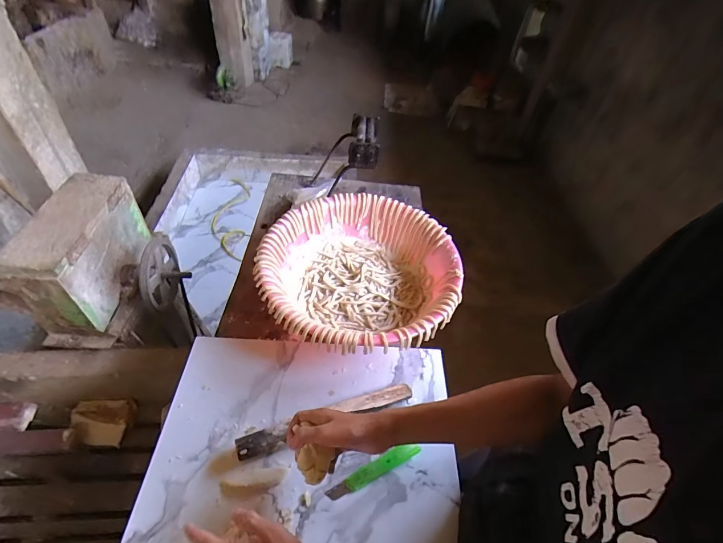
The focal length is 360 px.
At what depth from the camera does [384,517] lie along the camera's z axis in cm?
54.7

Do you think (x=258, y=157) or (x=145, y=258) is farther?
(x=258, y=157)

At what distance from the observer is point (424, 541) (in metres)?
0.534

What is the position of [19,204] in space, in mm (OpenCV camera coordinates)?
(-1447, -283, 1521)

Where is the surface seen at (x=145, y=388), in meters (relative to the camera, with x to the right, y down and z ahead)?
(-0.557, 0.300, 0.926)

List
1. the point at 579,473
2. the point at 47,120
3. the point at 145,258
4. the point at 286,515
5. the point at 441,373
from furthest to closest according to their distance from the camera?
the point at 47,120 > the point at 145,258 > the point at 441,373 > the point at 286,515 > the point at 579,473

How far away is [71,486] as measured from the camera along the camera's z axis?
85.9 cm

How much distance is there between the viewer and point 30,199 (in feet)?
5.024

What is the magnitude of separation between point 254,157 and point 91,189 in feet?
5.181

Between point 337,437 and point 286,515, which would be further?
point 286,515

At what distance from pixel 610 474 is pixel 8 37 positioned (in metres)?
1.999

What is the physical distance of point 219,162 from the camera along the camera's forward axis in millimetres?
2406

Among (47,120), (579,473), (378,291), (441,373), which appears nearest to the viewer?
(579,473)

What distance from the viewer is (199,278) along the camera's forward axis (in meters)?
1.833

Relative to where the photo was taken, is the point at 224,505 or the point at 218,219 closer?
the point at 224,505

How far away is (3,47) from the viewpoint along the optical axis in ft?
4.135

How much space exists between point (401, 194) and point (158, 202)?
1.691 m

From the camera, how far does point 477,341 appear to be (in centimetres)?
188.7

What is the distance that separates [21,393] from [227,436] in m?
0.723

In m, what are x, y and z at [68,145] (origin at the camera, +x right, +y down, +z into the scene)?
(-1.301, -0.561, 1.600)

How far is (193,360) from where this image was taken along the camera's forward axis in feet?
2.232

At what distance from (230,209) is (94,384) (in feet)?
5.181

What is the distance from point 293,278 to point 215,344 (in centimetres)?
23.0
